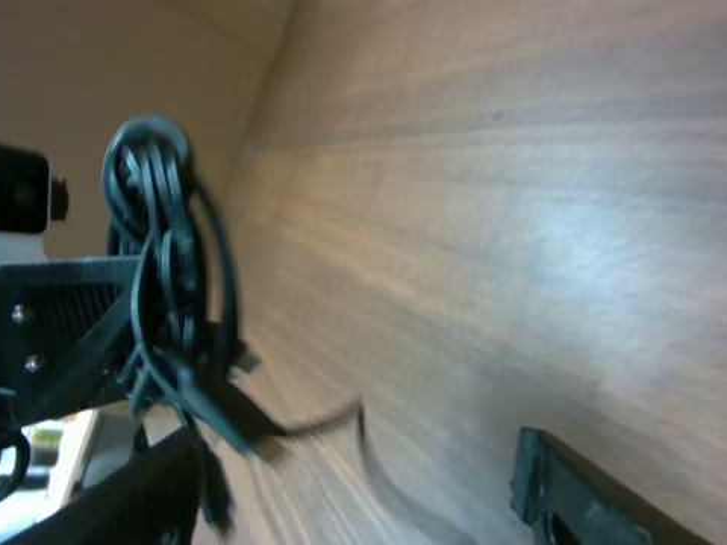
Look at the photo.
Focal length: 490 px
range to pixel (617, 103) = 27.7 centimeters.
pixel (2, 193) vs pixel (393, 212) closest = Pixel (2, 193).
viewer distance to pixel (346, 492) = 37.7 centimeters.
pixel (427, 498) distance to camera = 31.1 centimeters.
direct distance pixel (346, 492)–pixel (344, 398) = 7.2 centimeters.
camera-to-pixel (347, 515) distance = 36.9 centimeters.
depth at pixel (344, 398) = 41.1 centimeters.
